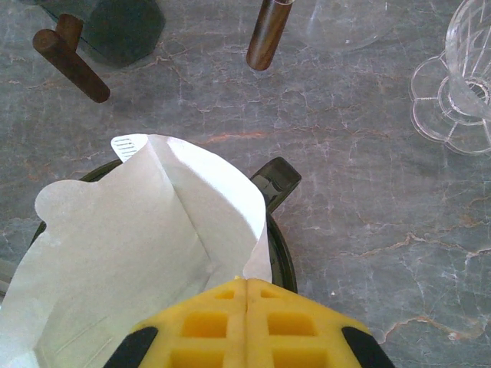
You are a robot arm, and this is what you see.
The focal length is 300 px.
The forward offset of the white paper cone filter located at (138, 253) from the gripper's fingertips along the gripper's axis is 2 centimetres.
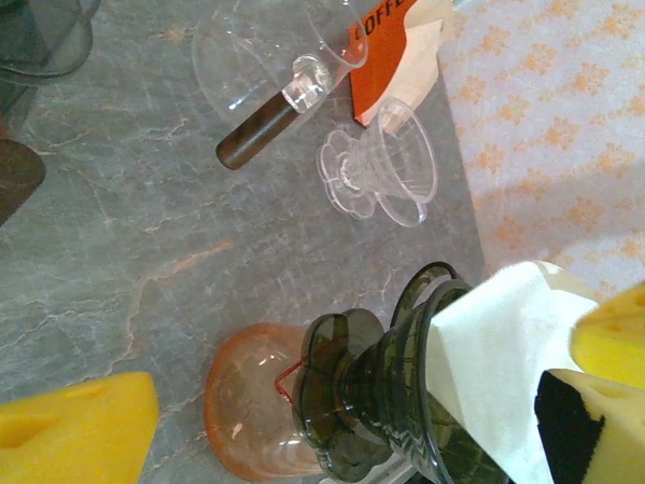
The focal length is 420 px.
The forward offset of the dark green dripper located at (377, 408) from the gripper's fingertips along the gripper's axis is 7 centimetres.
